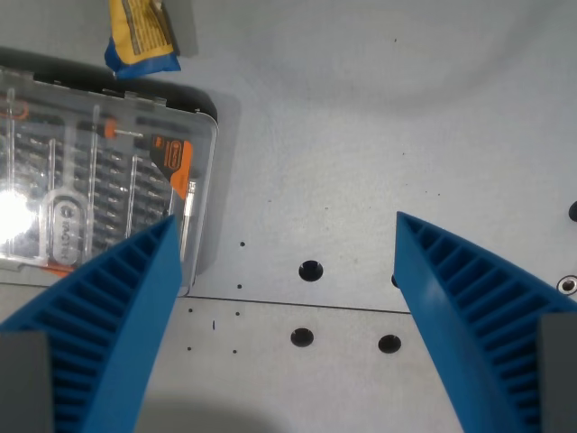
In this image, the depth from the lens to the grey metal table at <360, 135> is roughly 0.362 metres.
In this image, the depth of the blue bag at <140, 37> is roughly 0.306 metres.
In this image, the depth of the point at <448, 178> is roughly 0.375 metres.
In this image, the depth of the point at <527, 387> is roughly 0.097 metres.
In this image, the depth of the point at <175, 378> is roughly 0.446 metres.
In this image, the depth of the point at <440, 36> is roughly 0.336 metres.
